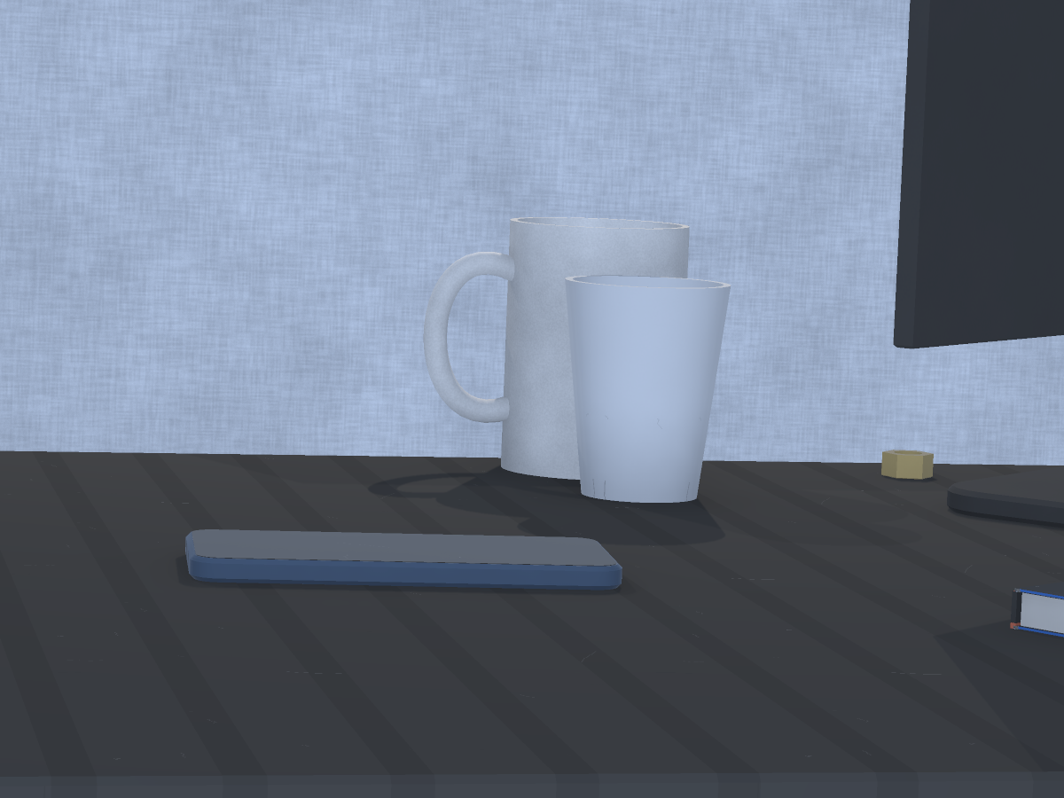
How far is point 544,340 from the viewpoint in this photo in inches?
59.54

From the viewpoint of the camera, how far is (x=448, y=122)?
6.246ft

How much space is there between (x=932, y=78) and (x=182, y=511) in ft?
1.086

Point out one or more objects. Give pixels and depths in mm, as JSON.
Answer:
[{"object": "phone", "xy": [400, 559], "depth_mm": 1210}, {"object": "nut", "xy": [907, 464], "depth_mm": 1559}]

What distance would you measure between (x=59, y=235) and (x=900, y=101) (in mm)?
456

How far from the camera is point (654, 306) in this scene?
1.429 metres

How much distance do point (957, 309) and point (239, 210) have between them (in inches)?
26.62

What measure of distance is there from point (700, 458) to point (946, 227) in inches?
8.55

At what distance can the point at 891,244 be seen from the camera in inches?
77.21

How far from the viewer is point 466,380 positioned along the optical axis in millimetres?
1921

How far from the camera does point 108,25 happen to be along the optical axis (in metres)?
1.862

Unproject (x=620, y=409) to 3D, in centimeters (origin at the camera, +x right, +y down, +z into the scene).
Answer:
(3.5, 0.4, 144.0)

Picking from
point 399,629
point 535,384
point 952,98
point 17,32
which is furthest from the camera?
point 17,32

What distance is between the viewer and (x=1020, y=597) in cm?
116.8

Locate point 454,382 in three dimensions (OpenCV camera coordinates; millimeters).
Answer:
(-33, -7, 1526)

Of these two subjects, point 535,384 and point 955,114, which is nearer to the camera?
point 955,114

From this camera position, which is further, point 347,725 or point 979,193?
point 979,193

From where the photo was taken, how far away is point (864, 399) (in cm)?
196.7
